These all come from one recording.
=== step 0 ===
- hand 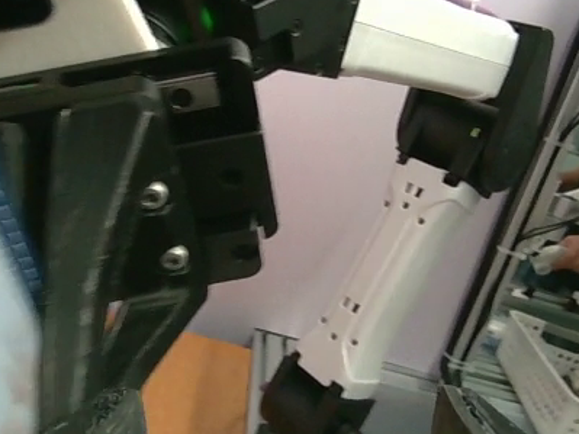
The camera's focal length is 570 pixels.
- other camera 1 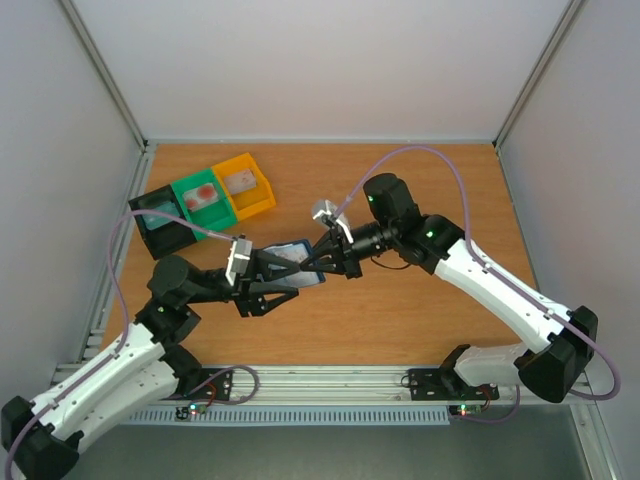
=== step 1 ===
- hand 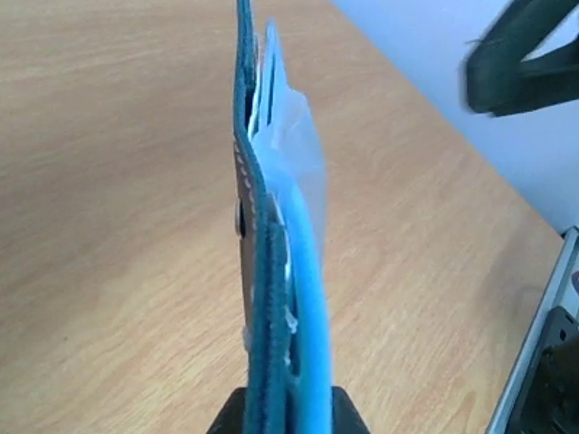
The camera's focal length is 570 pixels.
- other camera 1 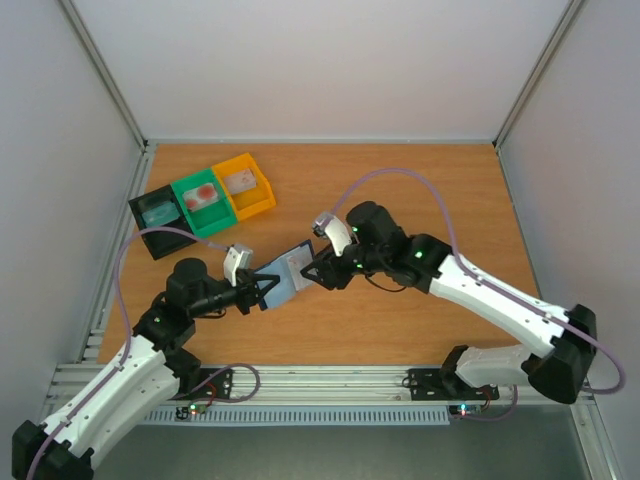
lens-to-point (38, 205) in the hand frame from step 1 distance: 31.6 cm
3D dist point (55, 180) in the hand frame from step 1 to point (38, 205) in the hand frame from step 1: 2.3 cm
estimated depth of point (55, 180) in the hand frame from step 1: 33.3 cm
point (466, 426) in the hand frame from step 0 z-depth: 8.3 cm
